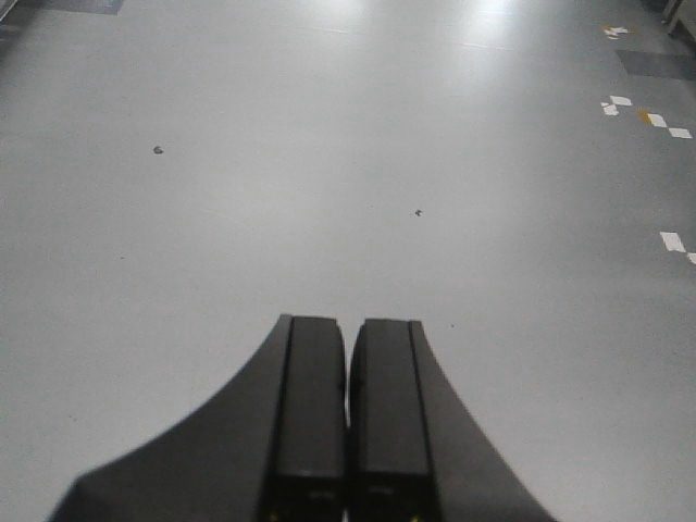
Query: what is distance of the spot at (405,172) to the camera
(Unit: metres) Leave out the unit.
Result: 1.58
Query: what is the distance from camera to the spot at (537,111) minus the distance to the spot at (327,310)
(Unit: metres) Leave out the unit.
Result: 0.76
Query: Distance from camera to the spot at (34,99) minus distance to the spot at (306,232): what is it? (Unit: metres) Leave out the unit.
Result: 0.30
Query: I'm wondering how far the spot at (327,310) is from the spot at (37,121). (Unit: metres) Leave out the unit.
Result: 1.10
Query: Find the distance between the spot at (255,413) and the camera. (Unit: metres) Leave out the unit.
Result: 0.09
Query: The spot at (37,121) is how far from the camera? (Unit: metres) Leave out the unit.
Result: 1.62
Query: Using depth, how far is the spot at (255,413) from the spot at (537,111)? (Unit: metres) Leave out the unit.
Result: 2.07
